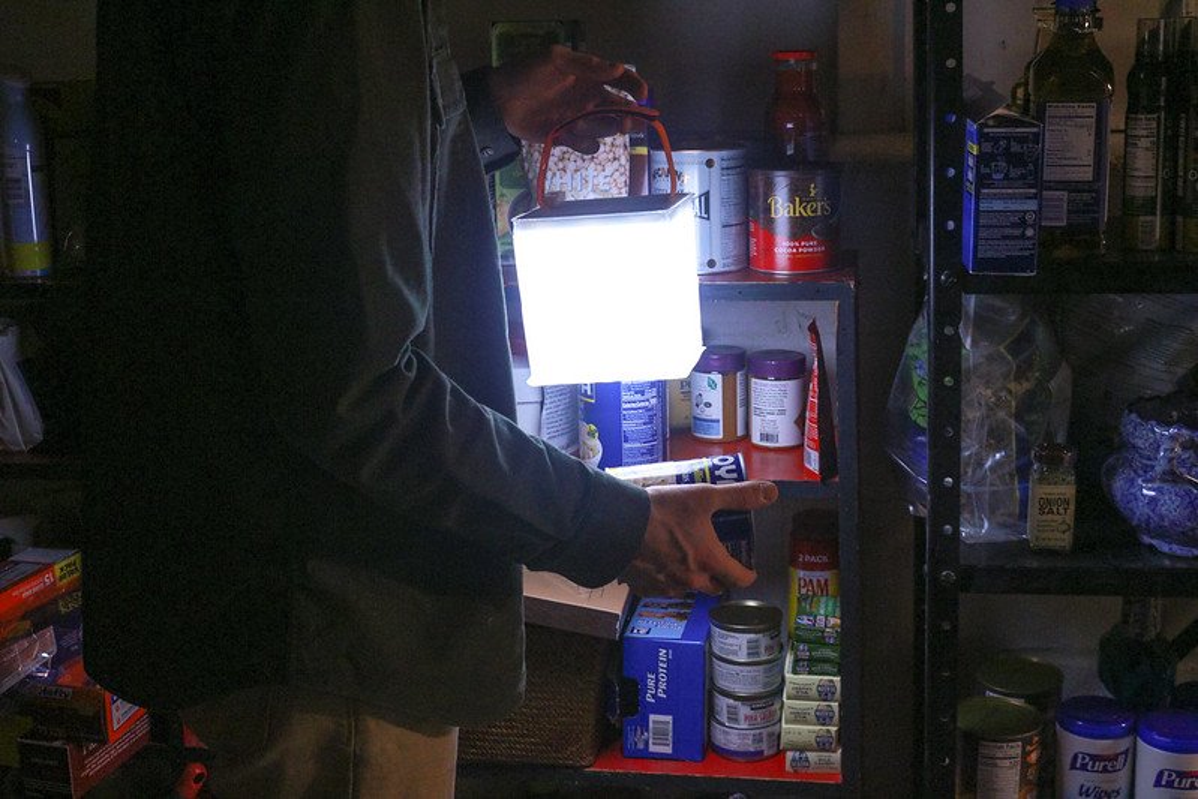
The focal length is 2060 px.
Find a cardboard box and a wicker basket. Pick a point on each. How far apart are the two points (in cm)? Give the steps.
Cardboard box: pixel (667, 678), depth ≈ 236.8 cm
Wicker basket: pixel (551, 706), depth ≈ 235.2 cm
Offset in the image plane ≈ 13.7 cm
Depth offset = 236.8 - 235.2 = 1.6 cm
Distance = sqrt(offset in the image plane^2 + depth offset^2) = sqrt(13.7^2 + 1.6^2) = 13.8 cm
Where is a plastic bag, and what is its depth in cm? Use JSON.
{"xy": [988, 412], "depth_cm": 220.2}
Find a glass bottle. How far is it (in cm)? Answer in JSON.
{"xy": [1147, 143], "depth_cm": 209.2}
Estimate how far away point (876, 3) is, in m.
2.363
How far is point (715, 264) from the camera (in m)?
2.248
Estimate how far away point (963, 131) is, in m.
2.034
